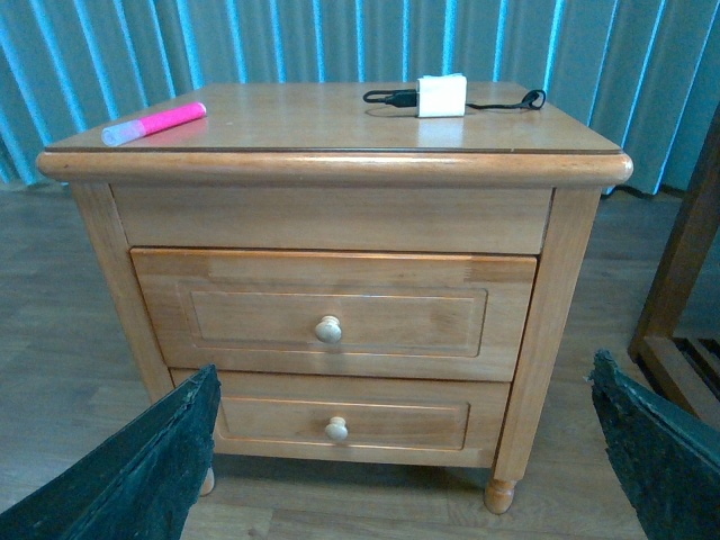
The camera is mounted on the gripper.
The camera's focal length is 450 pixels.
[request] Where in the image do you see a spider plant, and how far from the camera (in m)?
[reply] Not found.
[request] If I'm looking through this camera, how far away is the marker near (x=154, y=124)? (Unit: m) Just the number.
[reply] 0.417
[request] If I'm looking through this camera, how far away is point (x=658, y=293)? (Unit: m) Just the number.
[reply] 0.828
